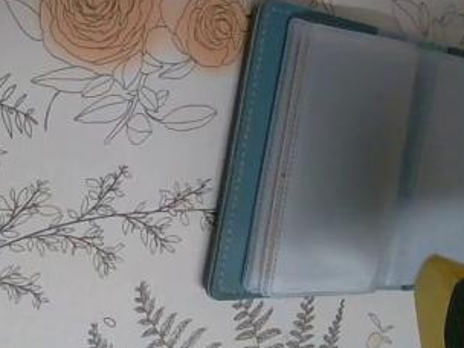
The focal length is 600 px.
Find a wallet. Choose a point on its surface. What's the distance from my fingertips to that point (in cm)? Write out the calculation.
Where the fingertips would meet: at (157, 308), depth ≈ 9.4 cm
Wallet: at (376, 136), depth ≈ 21.9 cm
Ahead = object depth - fingertip depth = 21.9 - 9.4 = 12.5 cm
Right of the fingertips ≈ 8.3 cm
Down from the fingertips ≈ -1.8 cm
Total distance = sqrt(ahead^2 + right^2 + down^2) = sqrt(12.5^2 + 8.3^2 + (-1.8)^2) = 15.1 cm
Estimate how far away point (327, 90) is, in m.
0.203
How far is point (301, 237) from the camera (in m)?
0.205
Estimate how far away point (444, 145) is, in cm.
24.1
